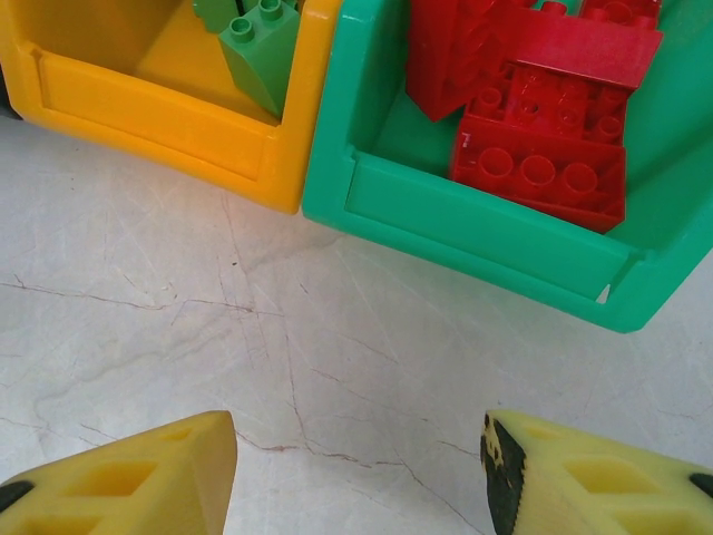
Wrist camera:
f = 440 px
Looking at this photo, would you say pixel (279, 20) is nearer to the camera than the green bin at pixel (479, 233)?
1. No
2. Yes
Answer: 1
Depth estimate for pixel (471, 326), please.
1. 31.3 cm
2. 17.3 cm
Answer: 2
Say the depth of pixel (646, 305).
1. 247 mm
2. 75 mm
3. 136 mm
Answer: 3
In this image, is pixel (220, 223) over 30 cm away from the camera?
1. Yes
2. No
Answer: 2
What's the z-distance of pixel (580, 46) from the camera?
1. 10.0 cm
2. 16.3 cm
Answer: 2
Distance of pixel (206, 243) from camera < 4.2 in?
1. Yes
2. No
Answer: 2
